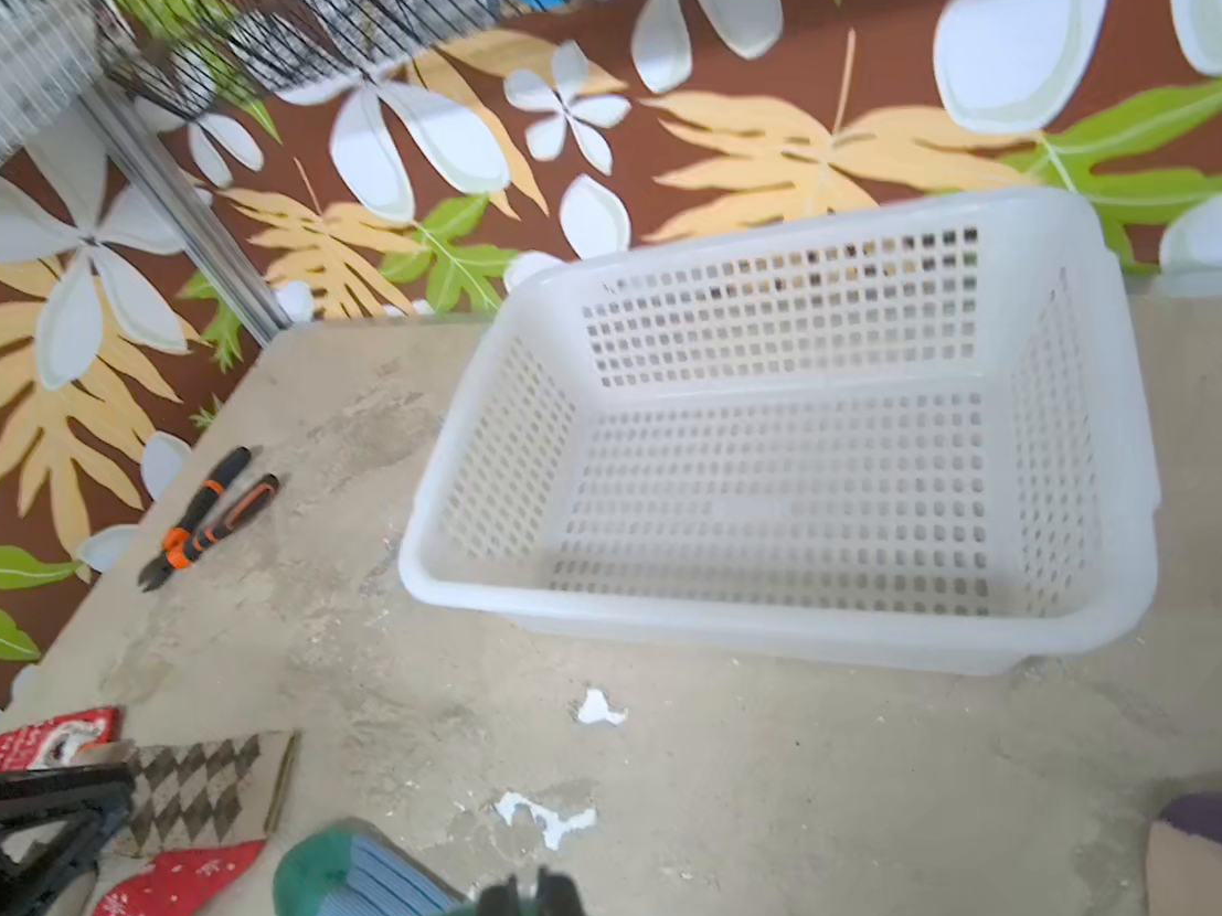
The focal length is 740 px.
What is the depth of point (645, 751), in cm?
42.0
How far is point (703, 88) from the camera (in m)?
0.516
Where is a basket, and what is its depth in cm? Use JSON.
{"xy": [800, 439], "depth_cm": 48.9}
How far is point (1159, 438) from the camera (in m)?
0.403
